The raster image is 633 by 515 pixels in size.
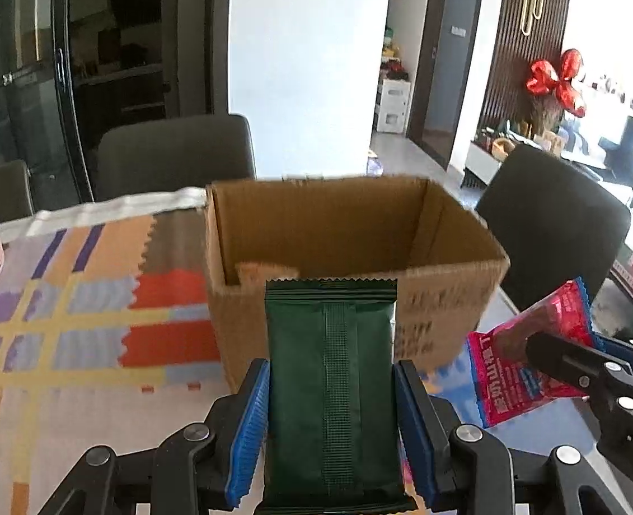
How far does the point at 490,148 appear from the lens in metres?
2.12

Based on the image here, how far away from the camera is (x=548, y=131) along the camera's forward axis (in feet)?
7.00

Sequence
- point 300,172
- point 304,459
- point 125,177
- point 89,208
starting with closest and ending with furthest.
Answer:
point 304,459
point 89,208
point 125,177
point 300,172

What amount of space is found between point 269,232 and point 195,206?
0.30 m

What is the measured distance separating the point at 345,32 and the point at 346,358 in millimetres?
1383

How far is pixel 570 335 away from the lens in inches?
4.75

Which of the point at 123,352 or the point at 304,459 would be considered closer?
the point at 304,459

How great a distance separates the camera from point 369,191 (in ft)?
1.15

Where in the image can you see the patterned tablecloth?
(27, 349)

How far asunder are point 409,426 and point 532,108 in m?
2.94

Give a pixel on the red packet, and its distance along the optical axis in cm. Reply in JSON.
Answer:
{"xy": [505, 372], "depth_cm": 15.4}

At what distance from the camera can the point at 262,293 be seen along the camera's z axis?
20.9 centimetres

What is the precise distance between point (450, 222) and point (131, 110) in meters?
3.42

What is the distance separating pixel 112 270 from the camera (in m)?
0.44

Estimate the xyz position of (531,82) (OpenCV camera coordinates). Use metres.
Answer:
(1.568, -1.342, 1.947)

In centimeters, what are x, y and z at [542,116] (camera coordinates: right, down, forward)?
(172.8, -114.0, 209.7)

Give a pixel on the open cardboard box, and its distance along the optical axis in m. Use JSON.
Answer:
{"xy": [352, 259], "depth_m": 0.404}

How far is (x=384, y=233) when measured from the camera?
0.39 meters

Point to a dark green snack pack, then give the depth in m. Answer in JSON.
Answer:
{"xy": [333, 399], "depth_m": 0.112}

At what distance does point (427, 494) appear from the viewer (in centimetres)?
6.5

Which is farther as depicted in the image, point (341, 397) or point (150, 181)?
point (150, 181)
